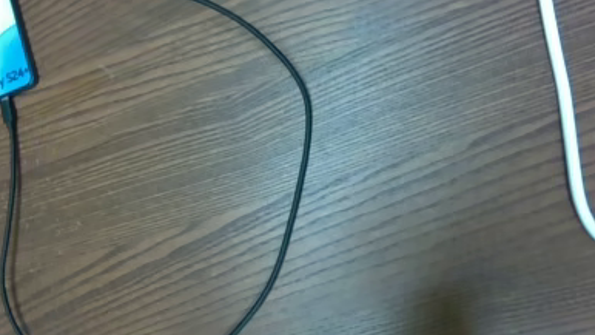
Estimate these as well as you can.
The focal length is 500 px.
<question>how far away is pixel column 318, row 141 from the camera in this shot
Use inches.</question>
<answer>I'd say 15.7 inches.</answer>
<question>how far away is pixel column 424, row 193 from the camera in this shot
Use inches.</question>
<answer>I'd say 15.2 inches.</answer>
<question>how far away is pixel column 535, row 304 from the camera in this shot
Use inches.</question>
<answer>I'd say 14.7 inches.</answer>
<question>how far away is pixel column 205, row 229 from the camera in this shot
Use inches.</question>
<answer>I'd say 16.3 inches.</answer>
